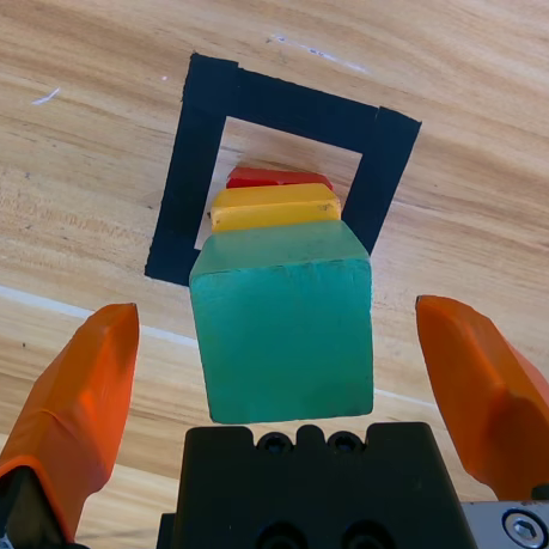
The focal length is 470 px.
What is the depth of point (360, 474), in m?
0.073
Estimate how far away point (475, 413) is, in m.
0.104
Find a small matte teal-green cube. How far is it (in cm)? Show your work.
Position in the image: (280, 293)
Opposite edges: (196, 328), (369, 316)
Span in pixels = sqrt((369 - 196)^2 + (328 - 316)^2) = 173 px
Actual span: about 4.2 cm
Depth = focal length * actual span / span in pixels = 470 * 4.2 / 173 = 11.4 cm
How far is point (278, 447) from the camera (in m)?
0.084
